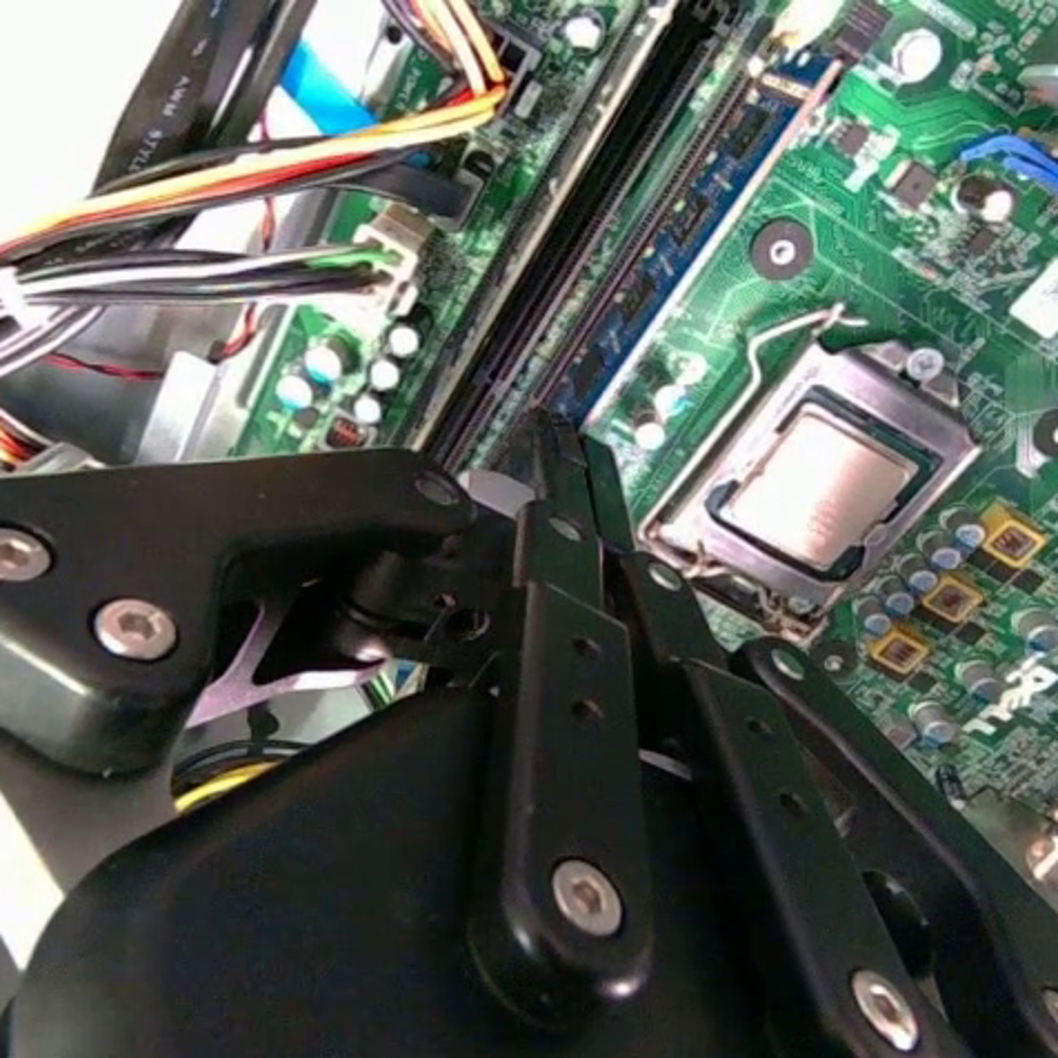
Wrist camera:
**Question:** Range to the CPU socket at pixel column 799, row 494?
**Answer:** 7.7 inches, roughly.

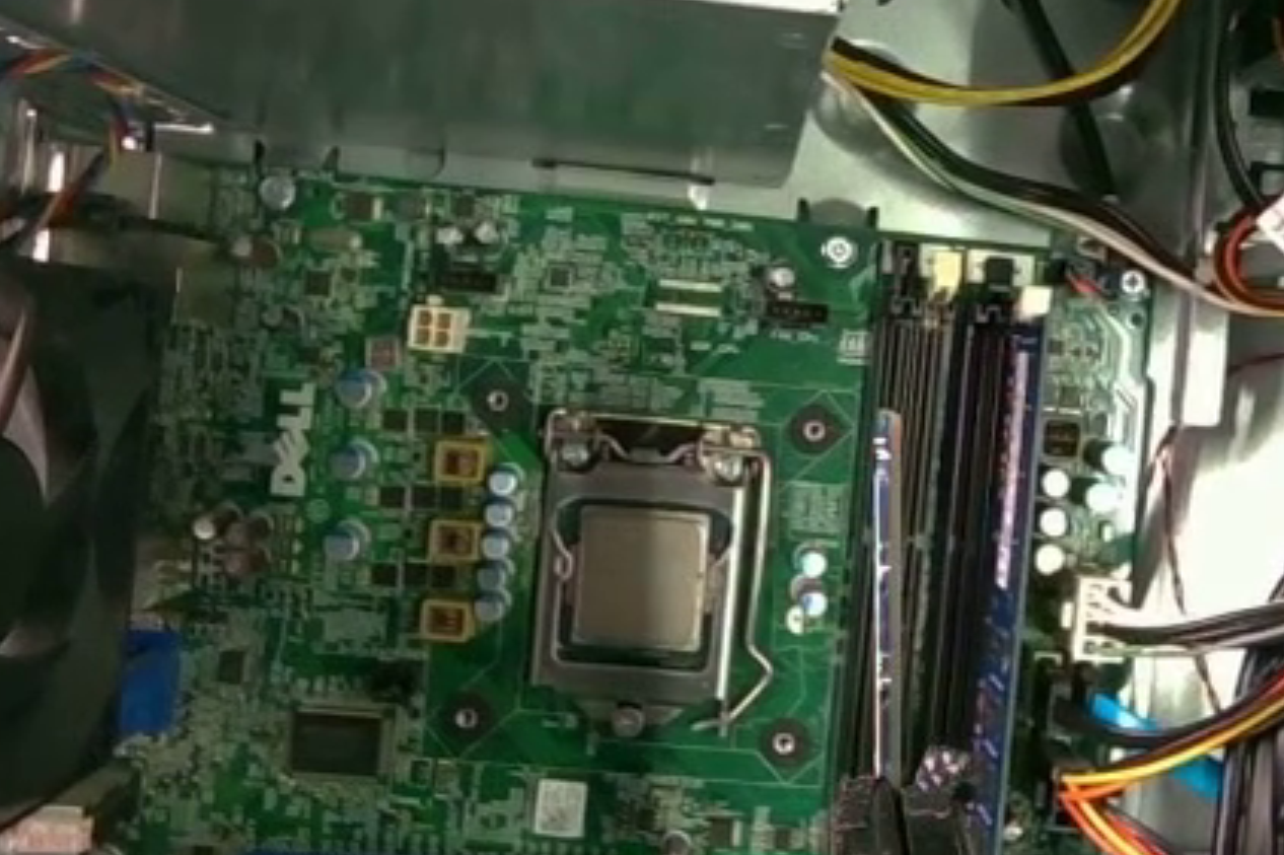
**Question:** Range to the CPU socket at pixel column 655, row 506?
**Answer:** 11.1 inches, roughly.

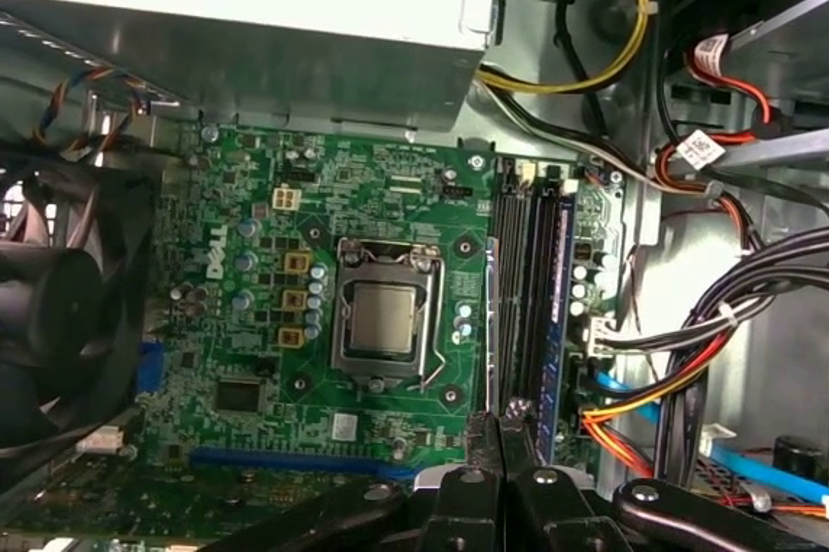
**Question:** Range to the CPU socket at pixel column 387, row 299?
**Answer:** 11.1 inches, roughly.

